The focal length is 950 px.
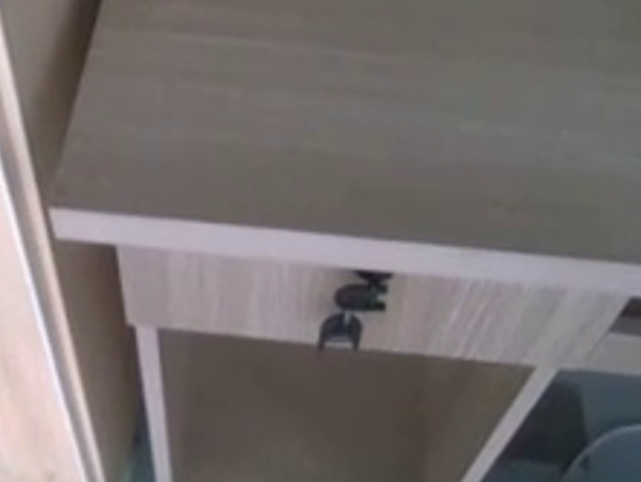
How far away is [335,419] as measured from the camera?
1082 mm

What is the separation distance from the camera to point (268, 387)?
1090 millimetres

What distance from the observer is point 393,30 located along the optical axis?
1.922 feet

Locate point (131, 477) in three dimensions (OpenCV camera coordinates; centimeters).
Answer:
(-23.0, 28.6, 114.0)

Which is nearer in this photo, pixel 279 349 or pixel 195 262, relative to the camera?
pixel 195 262

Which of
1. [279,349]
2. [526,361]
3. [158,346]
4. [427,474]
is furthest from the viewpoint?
[279,349]

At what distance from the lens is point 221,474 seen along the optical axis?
1.030 m

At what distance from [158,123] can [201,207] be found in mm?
62

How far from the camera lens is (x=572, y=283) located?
51.7 cm

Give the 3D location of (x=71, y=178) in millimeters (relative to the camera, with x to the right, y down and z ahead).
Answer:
(-133, -33, 499)

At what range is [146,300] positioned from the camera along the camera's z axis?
588 millimetres

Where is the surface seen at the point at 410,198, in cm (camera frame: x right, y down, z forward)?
(4.4, -2.1, 51.5)

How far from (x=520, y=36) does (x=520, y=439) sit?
739 mm

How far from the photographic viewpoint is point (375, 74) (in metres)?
0.563

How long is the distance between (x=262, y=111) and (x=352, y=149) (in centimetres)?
5.5

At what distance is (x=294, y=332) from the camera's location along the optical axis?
0.608 metres

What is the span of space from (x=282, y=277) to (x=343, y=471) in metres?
0.554

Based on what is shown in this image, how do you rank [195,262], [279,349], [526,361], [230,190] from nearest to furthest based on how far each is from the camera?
[230,190]
[195,262]
[526,361]
[279,349]

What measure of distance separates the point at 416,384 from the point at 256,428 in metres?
0.187

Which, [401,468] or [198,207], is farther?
[401,468]

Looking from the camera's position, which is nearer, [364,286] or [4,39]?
[4,39]

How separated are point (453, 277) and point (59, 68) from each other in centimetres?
26.5

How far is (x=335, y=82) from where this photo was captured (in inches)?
21.92
